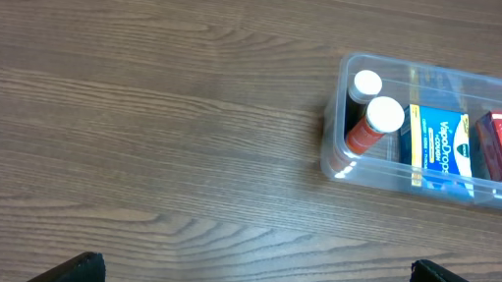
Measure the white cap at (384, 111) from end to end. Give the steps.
True span ≈ 3.5 cm
Edge pixels: (379, 96), (391, 132)
Span in pixels = √((391 − 379)² + (132 − 96)²) = 38 px
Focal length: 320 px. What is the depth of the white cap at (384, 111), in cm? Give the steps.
Depth = focal length × true span ÷ span in pixels = 320 × 3.5 ÷ 38 = 29.5 cm
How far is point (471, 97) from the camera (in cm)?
39.8
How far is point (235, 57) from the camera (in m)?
0.460
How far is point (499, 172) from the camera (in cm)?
36.8
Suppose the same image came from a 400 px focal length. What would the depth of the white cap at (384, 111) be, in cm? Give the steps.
Depth = focal length × true span ÷ span in pixels = 400 × 3.5 ÷ 38 = 36.8 cm
